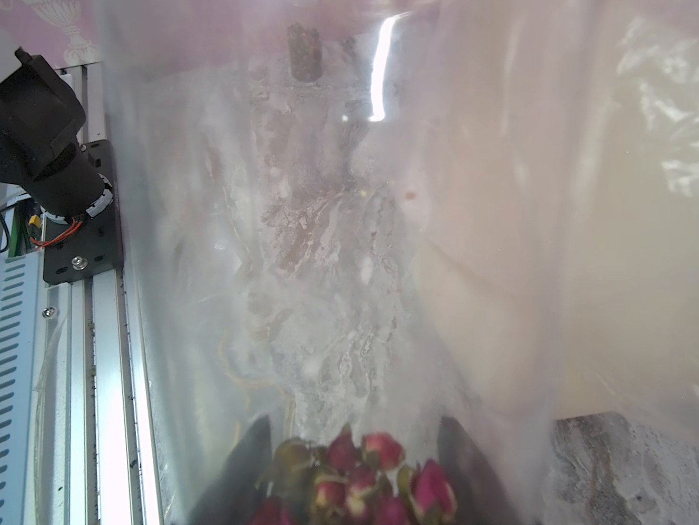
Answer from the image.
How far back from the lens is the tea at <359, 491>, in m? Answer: 0.068 meters.
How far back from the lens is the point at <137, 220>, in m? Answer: 0.379 meters.
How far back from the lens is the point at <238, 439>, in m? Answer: 0.270 meters.
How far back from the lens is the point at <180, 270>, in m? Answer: 0.348 meters.
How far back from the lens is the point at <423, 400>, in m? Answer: 0.289 meters.
